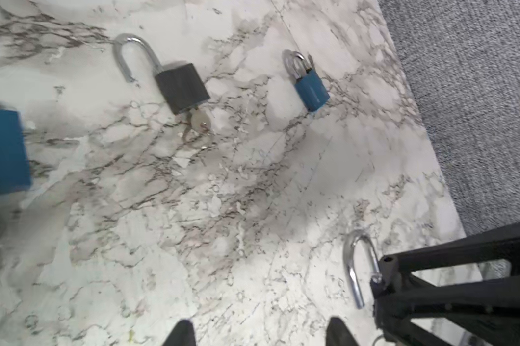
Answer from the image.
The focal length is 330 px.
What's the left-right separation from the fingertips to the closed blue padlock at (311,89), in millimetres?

60 millimetres to the right.

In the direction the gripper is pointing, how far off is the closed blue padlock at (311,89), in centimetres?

27.3 centimetres or so.

